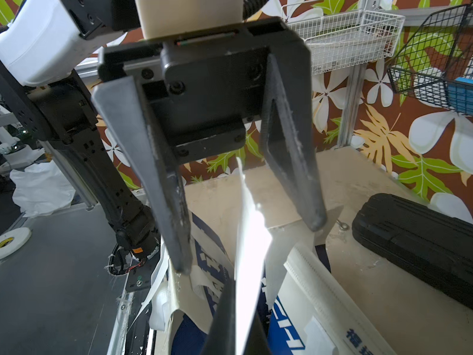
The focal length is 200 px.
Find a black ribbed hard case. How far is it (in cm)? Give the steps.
Pixel: (431, 246)
Opposite edges: (427, 284), (459, 219)
Span in pixels = √((459 − 427)² + (284 − 219)²) = 72 px
Physical span ≈ 14.4 cm
Distance from the camera = focal length × physical span / span in pixels = 200 × 14.4 / 72 = 40.0 cm
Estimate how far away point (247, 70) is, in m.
0.105
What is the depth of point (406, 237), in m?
0.399
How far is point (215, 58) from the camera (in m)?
0.095
